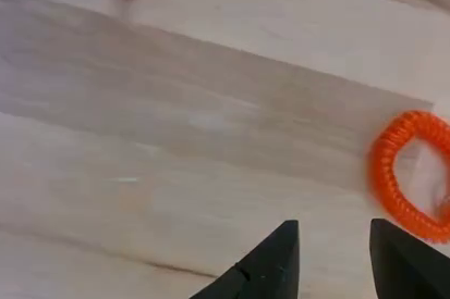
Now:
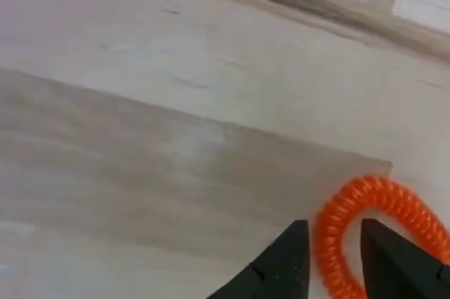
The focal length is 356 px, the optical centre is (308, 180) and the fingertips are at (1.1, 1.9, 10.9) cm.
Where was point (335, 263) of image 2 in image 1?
[388, 180]
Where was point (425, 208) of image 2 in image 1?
out of view
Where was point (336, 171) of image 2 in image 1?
[389, 107]
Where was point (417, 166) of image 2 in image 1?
out of view
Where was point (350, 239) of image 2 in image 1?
[399, 164]
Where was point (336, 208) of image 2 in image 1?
[390, 134]
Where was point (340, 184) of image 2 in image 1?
[394, 116]
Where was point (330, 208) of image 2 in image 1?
[386, 134]
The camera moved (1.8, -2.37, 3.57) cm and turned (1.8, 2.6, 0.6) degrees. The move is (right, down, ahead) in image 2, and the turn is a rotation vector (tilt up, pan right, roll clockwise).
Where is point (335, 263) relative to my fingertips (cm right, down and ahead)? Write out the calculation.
Same point in image 1: (388, 180)
Lens distortion: small
With the camera's turn undone = (388, 180) rotated by (-1.8, -2.6, -0.6) degrees = (371, 190)
Disparity in y = 190 - 263 = -73 px
Pixels from centre = 190 - 180 = 10 px
Depth = (focal length * move down - pixels from centre * move ahead) / disparity = (356 * (-2.37) - 10 * 3.57) / (-73) = (-843.72 - 35.7) / (-73) = -879.42 / (-73) = 12.0 cm
Right of the camera = (x - centre x) * depth / focal length = (335 - 308) * 12.0 / 356 = 0.9 cm
Down from the camera = (y - centre y) * depth / focal length = (263 - 180) * 12.0 / 356 = 2.8 cm
Offset = (right, down, depth) - fingertips = (0.9, 2.8, 12.0) - (1.1, 1.9, 10.9) = (-0.2, 0.9, 1.1) cm
Is that point where the fingertips would close? maybe
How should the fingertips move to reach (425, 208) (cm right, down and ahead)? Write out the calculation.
Same point in image 1: out of view, so can't triangulate
Depth ≈ 12.0 cm
Right of the camera = (x - centre x) * depth / focal length = (425 - 308) * 12.0 / 356 = 3.9 cm
Down from the camera = (y - centre y) * depth / focal length = (208 - 180) * 12.0 / 356 = 0.9 cm
Offset = (right, down, depth) - fingertips = (3.9, 0.9, 12.0) - (1.1, 1.9, 10.9) = (2.8, -1.0, 1.1) cm
Is that point where the fingertips would close? maybe
